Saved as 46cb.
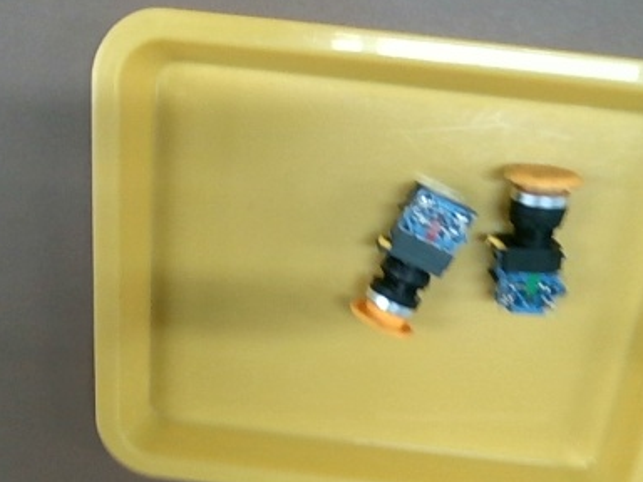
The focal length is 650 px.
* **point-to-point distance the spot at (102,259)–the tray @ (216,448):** 134 millimeters
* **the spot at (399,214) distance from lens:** 338 millimeters
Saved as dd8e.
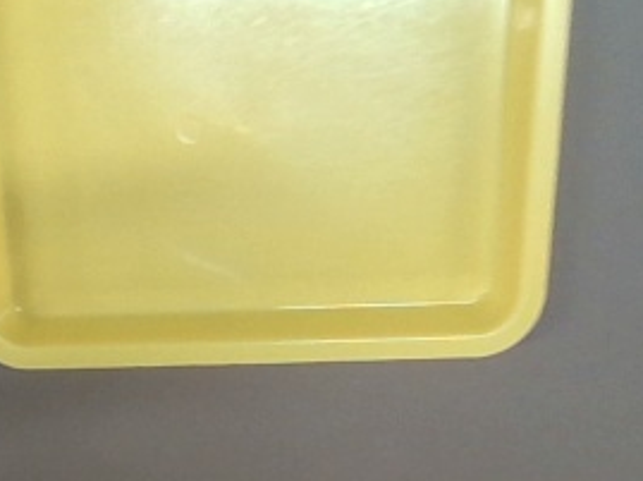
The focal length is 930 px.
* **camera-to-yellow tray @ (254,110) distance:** 532 millimeters
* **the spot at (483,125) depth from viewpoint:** 546 millimeters
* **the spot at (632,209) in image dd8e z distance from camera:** 563 millimeters
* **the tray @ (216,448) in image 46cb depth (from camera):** 388 millimeters
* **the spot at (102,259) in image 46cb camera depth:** 353 millimeters
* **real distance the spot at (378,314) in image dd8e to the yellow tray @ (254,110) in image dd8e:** 138 millimeters
